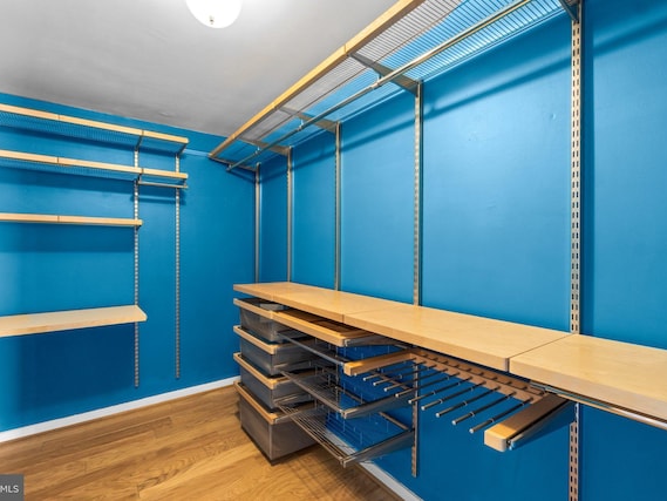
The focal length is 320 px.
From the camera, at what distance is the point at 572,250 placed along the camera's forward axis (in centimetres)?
108

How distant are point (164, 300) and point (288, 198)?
53.8 inches

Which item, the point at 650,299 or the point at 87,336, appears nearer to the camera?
the point at 650,299

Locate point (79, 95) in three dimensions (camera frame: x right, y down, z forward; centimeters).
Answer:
(-172, -104, 206)

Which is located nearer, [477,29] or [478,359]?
[478,359]

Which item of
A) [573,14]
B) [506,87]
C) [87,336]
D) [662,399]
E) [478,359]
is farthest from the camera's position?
[87,336]

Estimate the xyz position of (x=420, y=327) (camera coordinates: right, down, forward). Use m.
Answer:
(0.28, 0.25, 1.06)

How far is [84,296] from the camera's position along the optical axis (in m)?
2.28

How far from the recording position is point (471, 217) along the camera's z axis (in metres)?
1.36

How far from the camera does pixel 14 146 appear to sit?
2043mm

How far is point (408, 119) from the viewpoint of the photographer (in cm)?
161

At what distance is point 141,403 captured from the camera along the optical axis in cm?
252

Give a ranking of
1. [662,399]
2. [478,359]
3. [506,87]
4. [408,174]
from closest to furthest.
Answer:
[662,399], [478,359], [506,87], [408,174]

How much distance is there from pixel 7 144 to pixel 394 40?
2.54m

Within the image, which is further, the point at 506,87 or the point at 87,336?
the point at 87,336

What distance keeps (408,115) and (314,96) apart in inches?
19.5

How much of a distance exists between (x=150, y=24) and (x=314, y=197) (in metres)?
1.30

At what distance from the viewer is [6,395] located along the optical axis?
203 cm

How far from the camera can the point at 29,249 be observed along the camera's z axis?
2.09 metres

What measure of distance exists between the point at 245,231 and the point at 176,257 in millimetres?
668

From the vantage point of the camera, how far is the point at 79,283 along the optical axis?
2.26 meters

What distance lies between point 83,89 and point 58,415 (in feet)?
7.44

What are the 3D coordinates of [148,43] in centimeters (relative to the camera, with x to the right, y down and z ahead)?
(-92, -103, 154)
